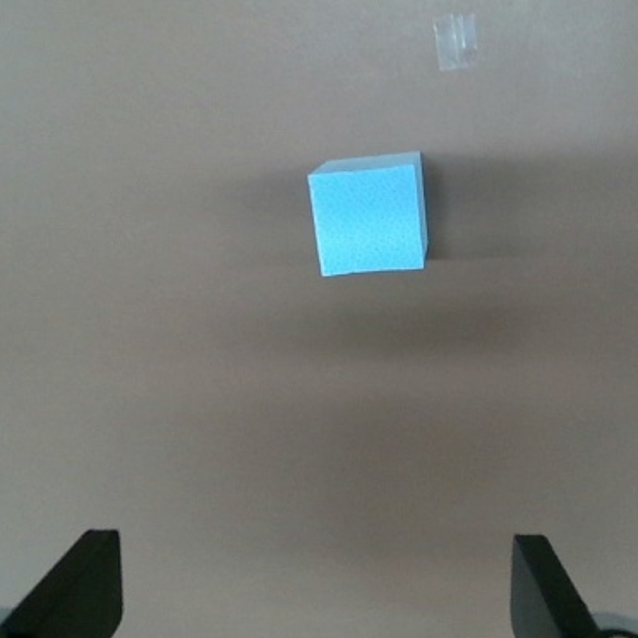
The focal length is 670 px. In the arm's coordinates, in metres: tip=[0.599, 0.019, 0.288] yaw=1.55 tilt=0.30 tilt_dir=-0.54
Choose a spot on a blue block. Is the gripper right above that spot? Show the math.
Blue block: pixel (367, 198)
Where the gripper would land: (404, 261)
Error right in the image ≈ -0.021 m
Error up in the image ≈ 0.038 m
Image right, in the arm's axes = (cos(yaw), sin(yaw)) = (cos(1.55), sin(1.55)) = (0.021, 1.000)
Image up, in the arm's axes = (-sin(yaw), cos(yaw)) = (-1.000, 0.021)
Move = error right × image right + error up × image up = -0.021 × (0.021, 1.000) + 0.038 × (-1.000, 0.021) = (-0.038, -0.020) m
New position = tip + move = (0.599, 0.019) + (-0.038, -0.020) = (0.561, -0.001) m
Length of the move = √((-0.038)² + (-0.020)²) = 0.043 m
Lined up (within 0.02 m)? 0.043 ≥ 0.02, so no
